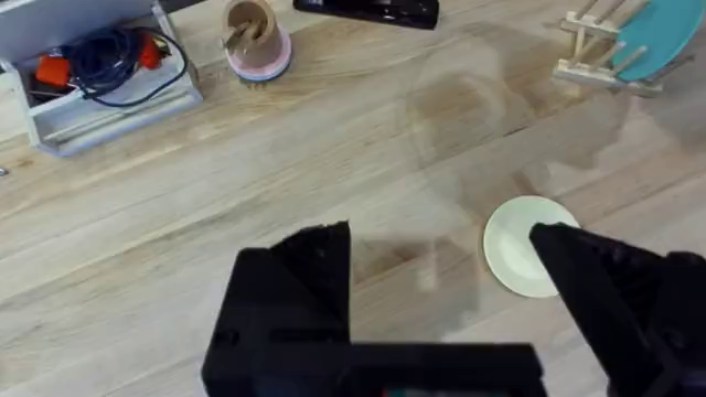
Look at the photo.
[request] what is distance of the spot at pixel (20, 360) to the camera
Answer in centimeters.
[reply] 43.4 cm.
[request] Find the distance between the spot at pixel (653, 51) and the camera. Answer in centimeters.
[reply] 43.4 cm.
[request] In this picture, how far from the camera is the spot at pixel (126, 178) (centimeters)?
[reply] 47.5 cm.
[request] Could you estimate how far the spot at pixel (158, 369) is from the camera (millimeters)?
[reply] 433 mm.
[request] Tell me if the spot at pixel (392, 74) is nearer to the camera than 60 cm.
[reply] Yes.
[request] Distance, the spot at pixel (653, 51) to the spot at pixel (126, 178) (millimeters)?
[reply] 609 mm.
